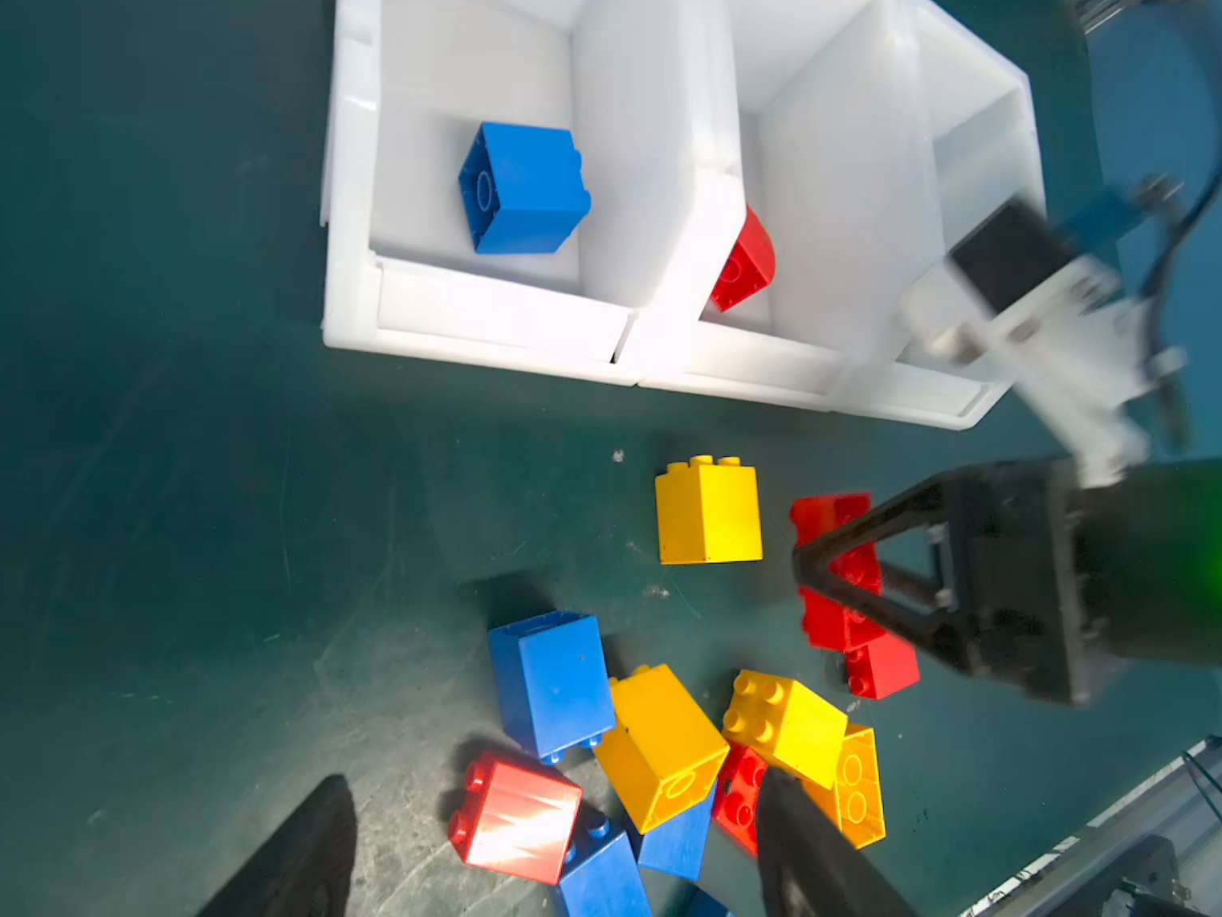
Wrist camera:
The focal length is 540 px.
With respect to the yellow cube @ (780, 718), the red lego @ (511, 828) is positioned to the left in the frame.
The yellow cube @ (780, 718) is offset from the blue lego @ (523, 182), in the camera's directions, by 10.9 cm to the right, 20.1 cm down and 2.9 cm forward.
from the camera's view, the red lego @ (511, 828) is, relative to the yellow lego @ (704, 497), on the left.
The answer for where the blue lego @ (523, 182) is vertically in the image relative to the yellow lego @ (704, 497) is up.
Vertical direction in the photo, the red lego @ (511, 828) to the yellow lego @ (704, 497): up.
